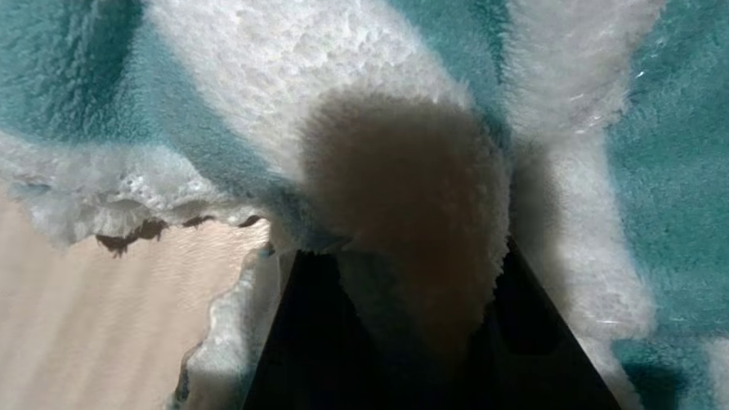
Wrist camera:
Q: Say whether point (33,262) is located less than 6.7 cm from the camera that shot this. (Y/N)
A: N.
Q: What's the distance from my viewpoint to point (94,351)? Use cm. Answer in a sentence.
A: Judging by eye, point (94,351) is 13.5 cm from the camera.
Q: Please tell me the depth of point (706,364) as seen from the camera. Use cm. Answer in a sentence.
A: Along the camera's viewing axis, point (706,364) is 12.3 cm out.
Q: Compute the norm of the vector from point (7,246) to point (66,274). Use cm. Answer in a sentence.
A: Measured in 3D, the distance from point (7,246) to point (66,274) is 1.7 cm.
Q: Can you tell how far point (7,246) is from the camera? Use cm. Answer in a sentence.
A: From where the picture was taken, point (7,246) is about 13.4 cm away.
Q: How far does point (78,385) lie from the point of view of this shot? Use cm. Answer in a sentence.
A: In this image, the depth of point (78,385) is roughly 13.4 cm.
